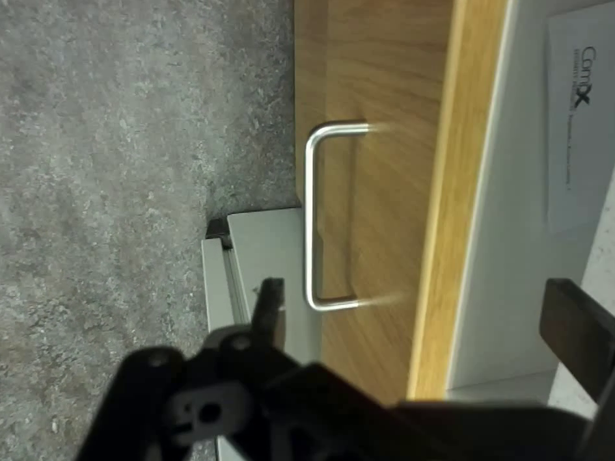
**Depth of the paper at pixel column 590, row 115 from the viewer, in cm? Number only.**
31

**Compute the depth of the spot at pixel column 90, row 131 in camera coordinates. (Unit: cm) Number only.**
94

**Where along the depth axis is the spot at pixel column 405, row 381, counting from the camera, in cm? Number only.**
21

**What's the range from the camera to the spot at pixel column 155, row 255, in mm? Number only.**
1077

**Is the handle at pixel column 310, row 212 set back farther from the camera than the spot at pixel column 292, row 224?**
No.

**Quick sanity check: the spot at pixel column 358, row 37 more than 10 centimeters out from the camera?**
Yes.

